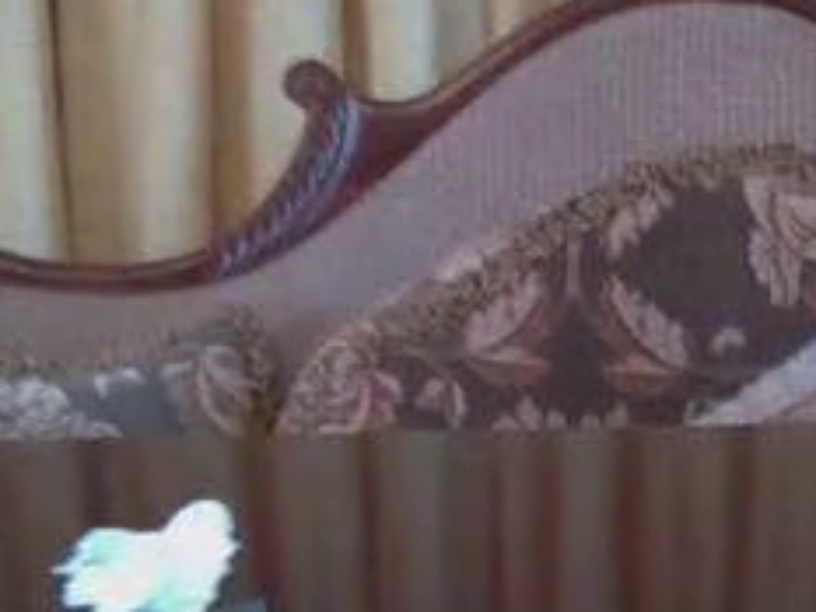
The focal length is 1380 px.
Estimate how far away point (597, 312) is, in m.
1.55
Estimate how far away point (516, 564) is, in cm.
48.2
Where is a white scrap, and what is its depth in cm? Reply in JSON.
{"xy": [127, 582], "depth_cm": 42.9}
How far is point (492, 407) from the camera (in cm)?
153.2
